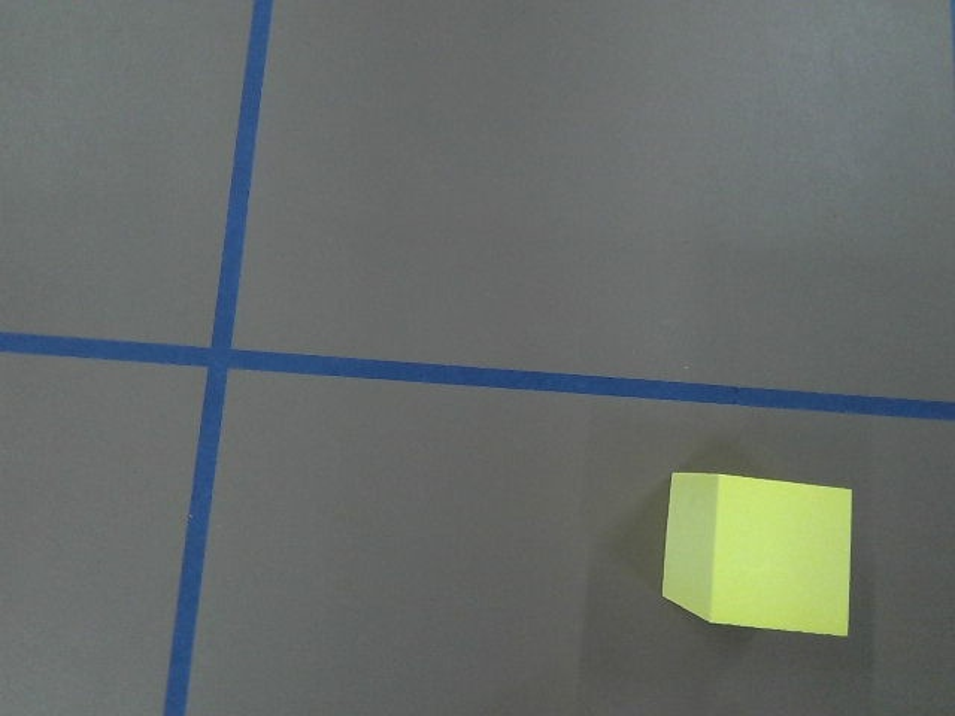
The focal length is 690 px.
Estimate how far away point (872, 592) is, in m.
0.358
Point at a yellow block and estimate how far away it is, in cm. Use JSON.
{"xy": [757, 548], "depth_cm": 29.6}
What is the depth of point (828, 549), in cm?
29.7
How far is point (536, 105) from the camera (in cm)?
37.8
